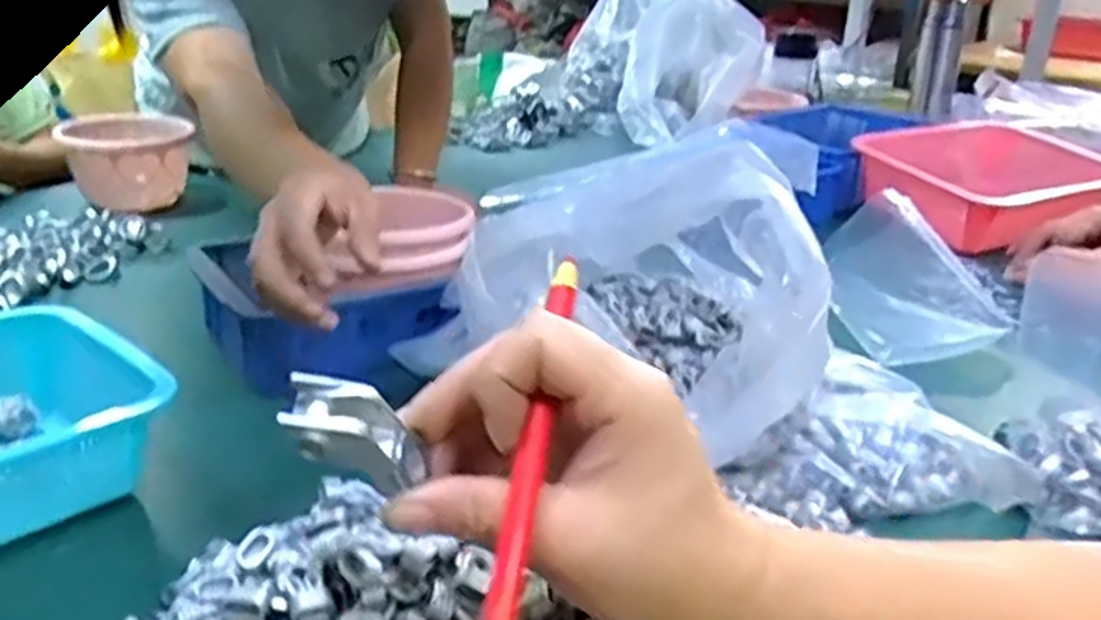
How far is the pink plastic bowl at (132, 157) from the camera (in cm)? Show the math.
Edges: (52, 132), (195, 132)
Physical size ≈ 16.7 cm
Size in the image = 195 - 52 = 143 px
Focal length ≈ 930 px
Depth = focal length × physical size / size in the image = 930 × 16.7 / 143 = 108.6 cm
